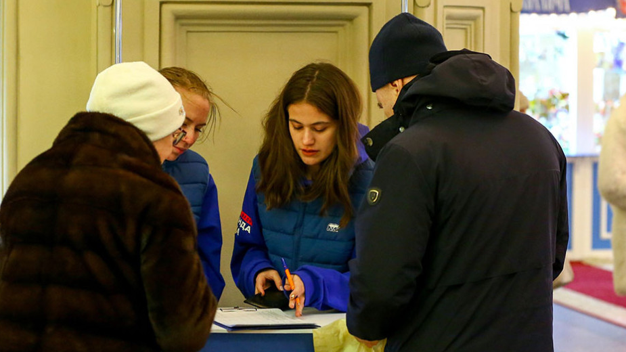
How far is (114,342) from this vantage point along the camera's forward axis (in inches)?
61.1

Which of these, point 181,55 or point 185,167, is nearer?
point 185,167

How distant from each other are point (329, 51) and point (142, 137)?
4.78 feet

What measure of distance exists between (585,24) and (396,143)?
7869mm

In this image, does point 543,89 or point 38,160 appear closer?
point 38,160

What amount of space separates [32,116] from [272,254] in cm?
113

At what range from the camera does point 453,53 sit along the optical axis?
181 centimetres

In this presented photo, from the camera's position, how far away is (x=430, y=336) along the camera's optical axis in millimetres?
1647

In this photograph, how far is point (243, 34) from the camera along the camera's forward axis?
2.91 metres

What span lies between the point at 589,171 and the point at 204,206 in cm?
723

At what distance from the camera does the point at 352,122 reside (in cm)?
221

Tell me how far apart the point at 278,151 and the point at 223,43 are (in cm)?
80

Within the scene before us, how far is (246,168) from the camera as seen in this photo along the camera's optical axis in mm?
2972

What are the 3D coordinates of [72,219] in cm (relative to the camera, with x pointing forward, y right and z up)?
(151, -47, -9)

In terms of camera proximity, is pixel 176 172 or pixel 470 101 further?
pixel 176 172

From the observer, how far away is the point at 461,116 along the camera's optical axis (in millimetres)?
1651

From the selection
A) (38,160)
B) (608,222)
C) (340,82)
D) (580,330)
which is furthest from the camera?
(608,222)

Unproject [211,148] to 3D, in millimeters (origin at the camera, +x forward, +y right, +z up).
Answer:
(2928, -379, 102)

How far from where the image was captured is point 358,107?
2.25m

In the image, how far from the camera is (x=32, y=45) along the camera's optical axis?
110 inches

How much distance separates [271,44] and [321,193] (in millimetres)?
906

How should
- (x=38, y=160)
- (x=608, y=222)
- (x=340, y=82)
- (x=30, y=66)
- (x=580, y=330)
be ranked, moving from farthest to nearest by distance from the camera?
1. (x=608, y=222)
2. (x=580, y=330)
3. (x=30, y=66)
4. (x=340, y=82)
5. (x=38, y=160)

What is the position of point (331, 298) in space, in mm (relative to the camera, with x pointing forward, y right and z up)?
(2076, 47, -321)
